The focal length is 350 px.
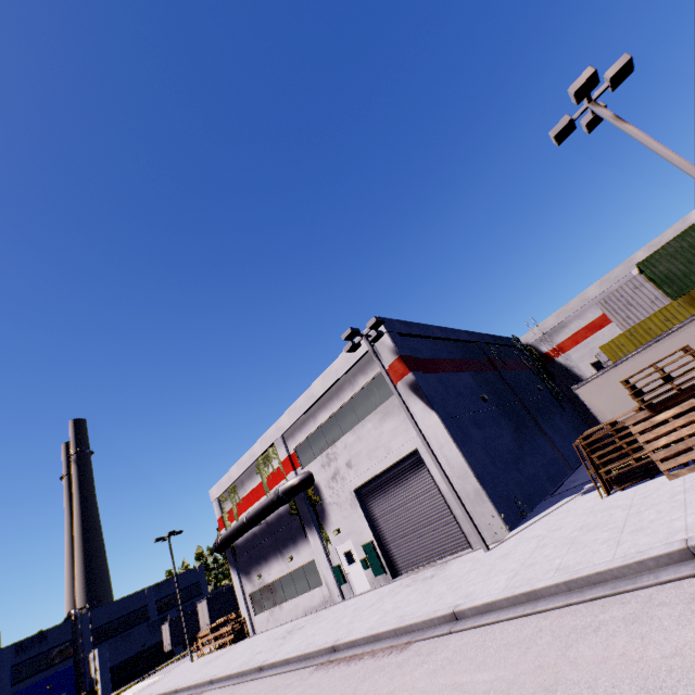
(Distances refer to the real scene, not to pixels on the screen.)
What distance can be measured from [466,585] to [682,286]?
19495 mm

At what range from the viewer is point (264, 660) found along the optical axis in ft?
45.2

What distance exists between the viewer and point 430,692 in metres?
5.93

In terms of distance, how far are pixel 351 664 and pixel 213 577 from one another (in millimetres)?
80731

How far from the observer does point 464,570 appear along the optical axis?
11.3 meters

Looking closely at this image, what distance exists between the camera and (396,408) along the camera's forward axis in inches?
679

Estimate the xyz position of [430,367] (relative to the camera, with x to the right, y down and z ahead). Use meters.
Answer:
(4.44, 1.07, 18.58)

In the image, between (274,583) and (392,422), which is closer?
(392,422)

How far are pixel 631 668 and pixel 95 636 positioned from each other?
68.2m

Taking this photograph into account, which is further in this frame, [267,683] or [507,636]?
[267,683]

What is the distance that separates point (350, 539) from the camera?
62.9ft

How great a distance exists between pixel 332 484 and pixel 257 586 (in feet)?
39.0

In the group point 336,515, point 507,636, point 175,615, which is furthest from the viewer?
point 175,615

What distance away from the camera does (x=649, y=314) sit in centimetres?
2112

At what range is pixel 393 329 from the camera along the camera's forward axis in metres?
18.2

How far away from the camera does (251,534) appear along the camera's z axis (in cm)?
2584

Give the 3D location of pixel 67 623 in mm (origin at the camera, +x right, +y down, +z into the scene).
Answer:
(-37820, 37380, 47000)

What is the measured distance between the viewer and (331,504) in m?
20.2

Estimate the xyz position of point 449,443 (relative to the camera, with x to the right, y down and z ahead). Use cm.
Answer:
(440, 417, 1506)

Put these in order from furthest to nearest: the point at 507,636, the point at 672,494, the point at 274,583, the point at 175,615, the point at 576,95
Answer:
the point at 175,615, the point at 274,583, the point at 576,95, the point at 672,494, the point at 507,636

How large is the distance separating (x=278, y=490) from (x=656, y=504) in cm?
1854

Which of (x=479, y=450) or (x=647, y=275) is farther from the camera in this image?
(x=647, y=275)

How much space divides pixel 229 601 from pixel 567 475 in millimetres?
34945
